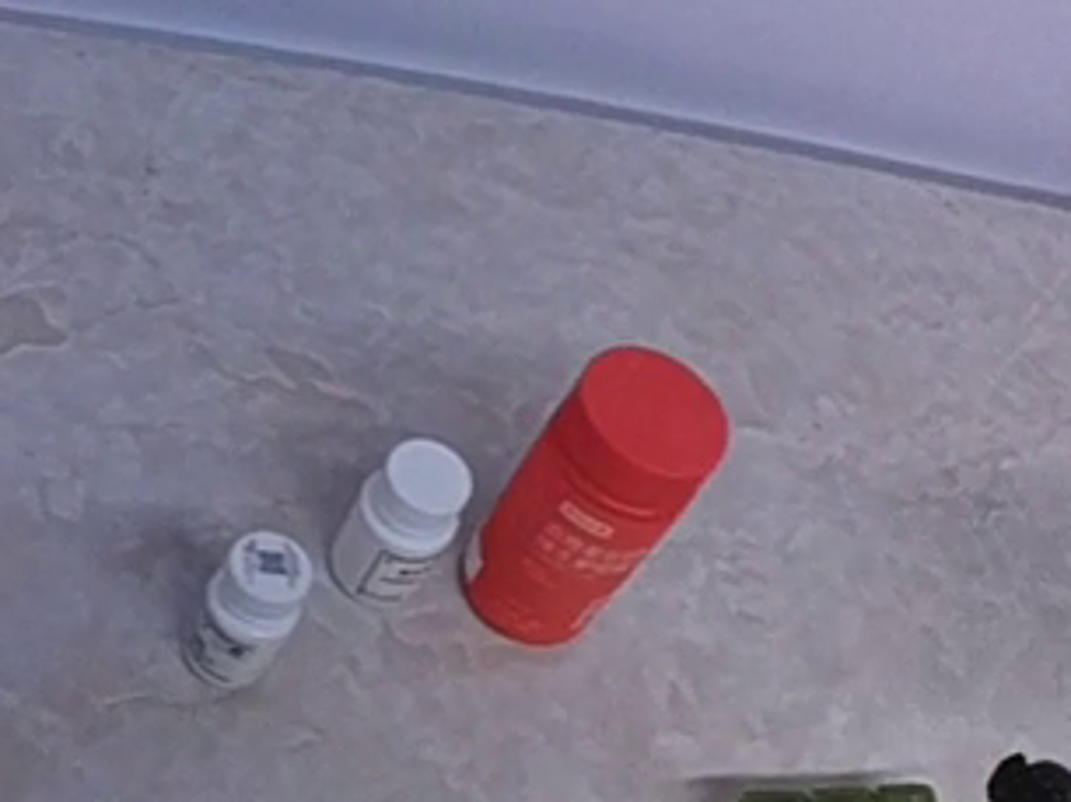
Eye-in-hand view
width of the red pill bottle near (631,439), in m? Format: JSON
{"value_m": 0.049}
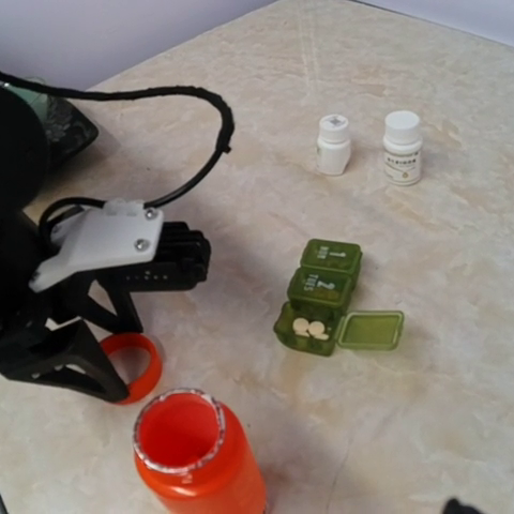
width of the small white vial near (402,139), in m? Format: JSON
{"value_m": 0.031}
